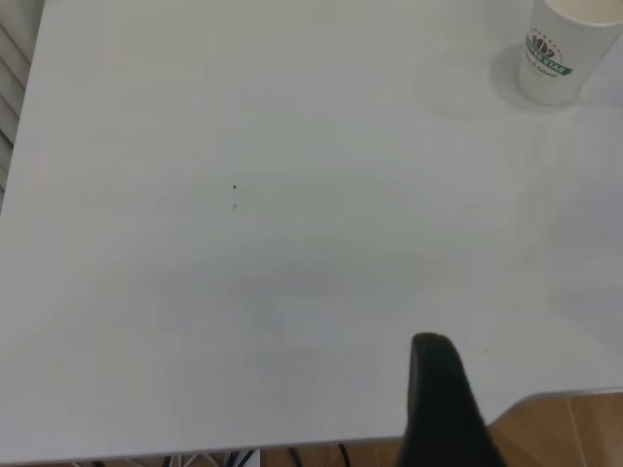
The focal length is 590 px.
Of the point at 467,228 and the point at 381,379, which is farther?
the point at 467,228

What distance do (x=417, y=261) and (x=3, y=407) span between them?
36.2cm

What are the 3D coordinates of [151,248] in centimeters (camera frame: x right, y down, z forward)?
(-15.0, 0.7, 53.9)

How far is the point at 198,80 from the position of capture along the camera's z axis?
61.7cm

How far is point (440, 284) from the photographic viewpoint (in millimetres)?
513

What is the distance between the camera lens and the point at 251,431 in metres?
0.469

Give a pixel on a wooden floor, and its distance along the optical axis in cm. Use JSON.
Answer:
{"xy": [573, 428], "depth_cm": 137.5}

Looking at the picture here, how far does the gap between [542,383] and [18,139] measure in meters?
0.533

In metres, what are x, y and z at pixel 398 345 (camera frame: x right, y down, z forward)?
(0.066, 0.087, 0.492)

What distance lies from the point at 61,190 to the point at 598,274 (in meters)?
0.489

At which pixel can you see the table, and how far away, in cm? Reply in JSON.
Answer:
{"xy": [194, 291], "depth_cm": 52.0}

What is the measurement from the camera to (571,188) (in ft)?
1.793

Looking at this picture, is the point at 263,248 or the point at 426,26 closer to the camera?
the point at 263,248

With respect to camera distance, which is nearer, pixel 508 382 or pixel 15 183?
pixel 508 382

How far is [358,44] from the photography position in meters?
0.629

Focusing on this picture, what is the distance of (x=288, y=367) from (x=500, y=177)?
26.1cm

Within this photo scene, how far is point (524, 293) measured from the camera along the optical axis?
1.663 ft

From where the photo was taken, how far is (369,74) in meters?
0.611

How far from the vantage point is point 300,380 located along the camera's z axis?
484 mm
